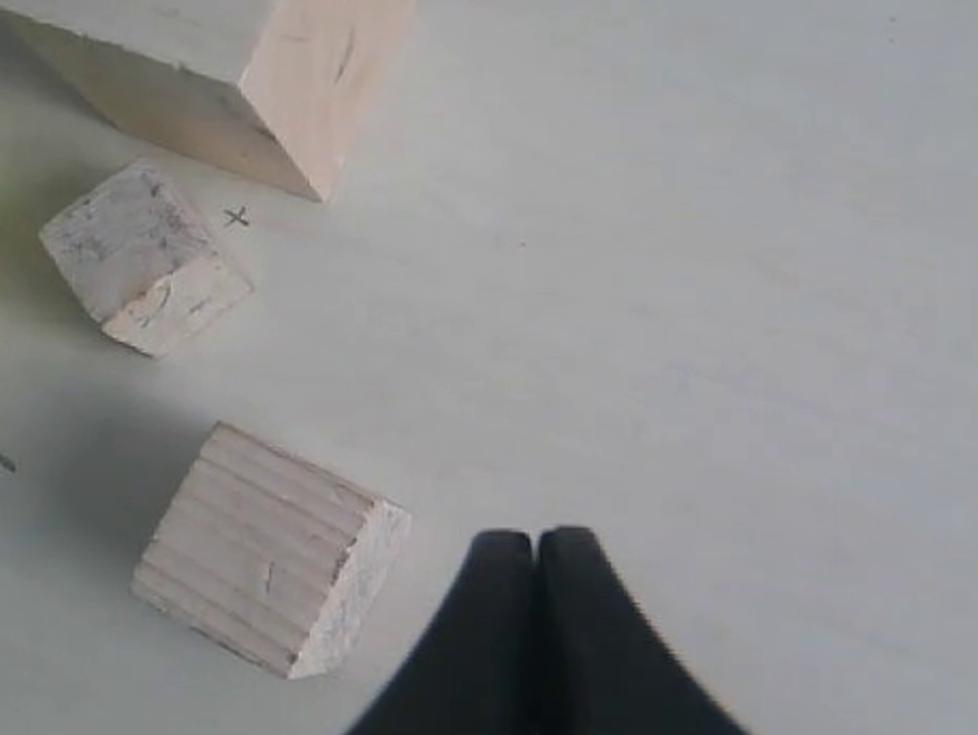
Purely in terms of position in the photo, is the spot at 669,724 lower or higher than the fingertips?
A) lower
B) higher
A)
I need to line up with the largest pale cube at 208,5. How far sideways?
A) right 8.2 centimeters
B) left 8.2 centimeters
B)
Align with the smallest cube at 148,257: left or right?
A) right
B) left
B)
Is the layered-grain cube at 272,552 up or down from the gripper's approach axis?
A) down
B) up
A)
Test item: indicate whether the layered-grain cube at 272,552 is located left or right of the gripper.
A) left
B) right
A)
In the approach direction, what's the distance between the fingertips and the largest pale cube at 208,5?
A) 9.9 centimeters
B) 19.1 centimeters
B)
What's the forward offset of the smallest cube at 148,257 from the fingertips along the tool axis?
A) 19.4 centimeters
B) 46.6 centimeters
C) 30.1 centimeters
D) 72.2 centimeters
A)
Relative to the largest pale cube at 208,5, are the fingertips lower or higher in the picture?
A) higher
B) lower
B)
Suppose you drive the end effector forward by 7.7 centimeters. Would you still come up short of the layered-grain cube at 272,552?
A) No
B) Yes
B)
